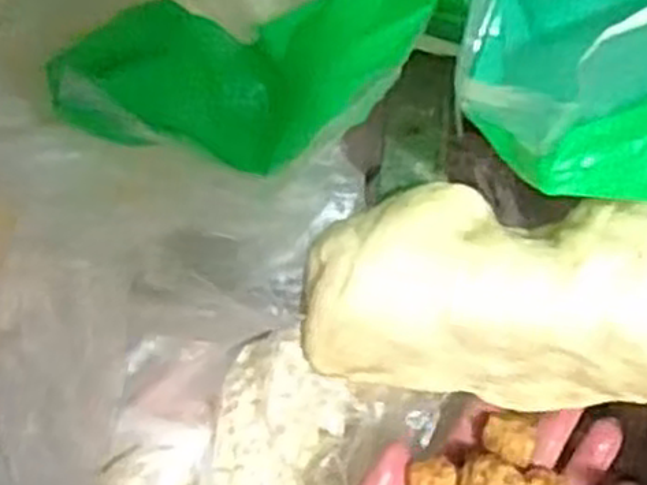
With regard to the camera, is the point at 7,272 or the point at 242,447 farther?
the point at 242,447

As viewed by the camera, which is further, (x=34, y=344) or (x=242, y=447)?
(x=242, y=447)

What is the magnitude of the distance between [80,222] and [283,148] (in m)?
0.050

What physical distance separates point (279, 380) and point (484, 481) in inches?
5.30

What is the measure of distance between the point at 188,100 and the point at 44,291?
0.181ft

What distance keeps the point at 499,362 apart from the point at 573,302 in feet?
0.095

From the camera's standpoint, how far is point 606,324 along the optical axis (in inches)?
10.24

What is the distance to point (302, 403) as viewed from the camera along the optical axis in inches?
21.88

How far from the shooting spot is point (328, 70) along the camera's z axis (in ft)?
0.765

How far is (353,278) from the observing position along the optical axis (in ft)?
0.843

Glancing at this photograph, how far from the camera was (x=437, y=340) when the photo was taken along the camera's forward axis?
26.9cm

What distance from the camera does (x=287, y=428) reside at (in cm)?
55.1

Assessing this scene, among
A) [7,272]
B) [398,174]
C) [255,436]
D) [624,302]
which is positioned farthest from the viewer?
[255,436]

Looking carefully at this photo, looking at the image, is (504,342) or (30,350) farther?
(504,342)

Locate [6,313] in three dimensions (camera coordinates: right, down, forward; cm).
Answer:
(-7.3, 1.7, 23.5)

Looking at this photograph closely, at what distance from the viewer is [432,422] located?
1.700 ft

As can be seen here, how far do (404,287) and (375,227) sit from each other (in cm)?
1.8

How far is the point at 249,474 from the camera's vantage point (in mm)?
549

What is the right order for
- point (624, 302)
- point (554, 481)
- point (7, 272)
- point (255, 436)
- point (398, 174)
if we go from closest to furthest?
1. point (7, 272)
2. point (624, 302)
3. point (398, 174)
4. point (554, 481)
5. point (255, 436)

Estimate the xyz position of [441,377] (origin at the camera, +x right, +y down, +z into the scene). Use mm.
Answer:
(34, 39, 285)

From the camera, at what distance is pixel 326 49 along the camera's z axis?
0.762 ft

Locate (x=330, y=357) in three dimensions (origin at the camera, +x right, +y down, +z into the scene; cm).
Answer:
(0.2, 3.1, 26.7)

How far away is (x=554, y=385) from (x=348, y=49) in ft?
0.394
